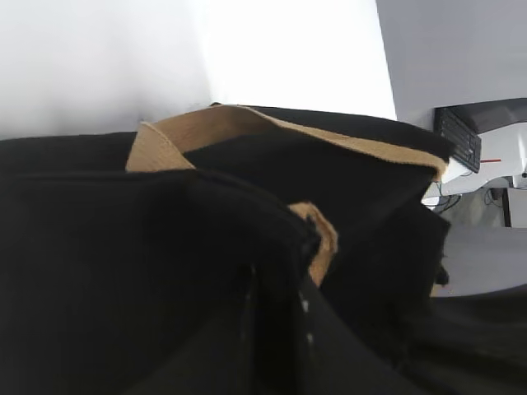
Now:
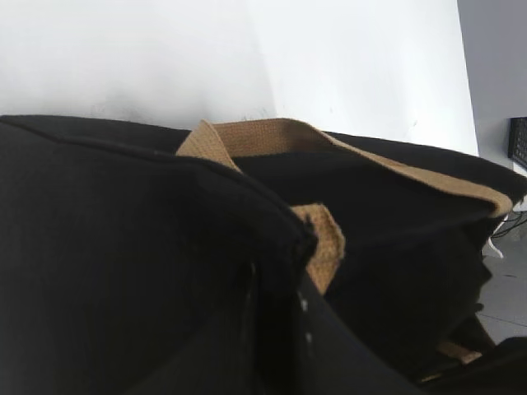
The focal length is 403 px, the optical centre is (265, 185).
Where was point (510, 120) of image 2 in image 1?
[435, 109]
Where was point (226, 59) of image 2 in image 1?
[111, 52]
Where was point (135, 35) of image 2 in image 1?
out of view
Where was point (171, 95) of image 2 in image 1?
[42, 95]
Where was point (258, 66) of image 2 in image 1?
[152, 59]
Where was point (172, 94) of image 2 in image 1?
[43, 93]
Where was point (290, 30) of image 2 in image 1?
[189, 20]
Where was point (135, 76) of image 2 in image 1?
out of view
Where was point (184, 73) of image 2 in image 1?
[58, 69]
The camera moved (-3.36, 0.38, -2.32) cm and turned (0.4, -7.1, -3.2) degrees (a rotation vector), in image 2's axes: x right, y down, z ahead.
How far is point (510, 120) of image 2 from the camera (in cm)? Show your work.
In image 1: (435, 109)
Lens distortion: small
With the camera's turn undone = (435, 109) rotated by (-0.4, 7.1, 3.2) degrees = (501, 119)
Parallax in x = 501 − 510 = -9 px, too small to triangulate
Estimated depth ≈ 97.2 cm
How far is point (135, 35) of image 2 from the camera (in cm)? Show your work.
In image 1: out of view, so can't triangulate
Estimated depth ≈ 26.6 cm
